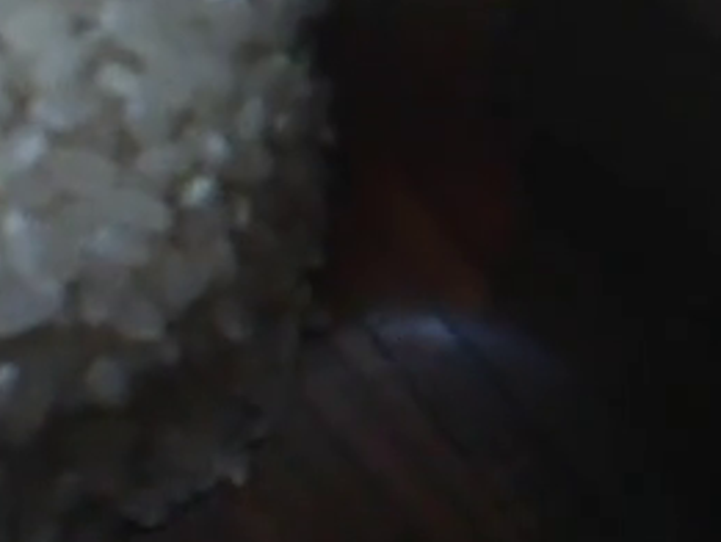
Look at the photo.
From this vantage point, how far off is point (357,358) in inches?
5.3 inches
Estimate how far from the lens point (672,178) is. Report lengths in inches.
4.5 inches
Is distance camera to point (363,239) smaller than 7 inches? True or false?
True
Say the depth of point (631,402). Report lengths in inches.
5.2 inches
does point (598,37) sit further than 3 inches away from the lens
True or false?
True
Say whether point (393,42) is located less than 11 inches from the camera that shot this. True or false?
True
Depth to point (437,485), please. Report lengths in inches.
5.1 inches
Taking depth into account, what's the distance between point (357,358) and point (598,37) in inches?
1.6 inches
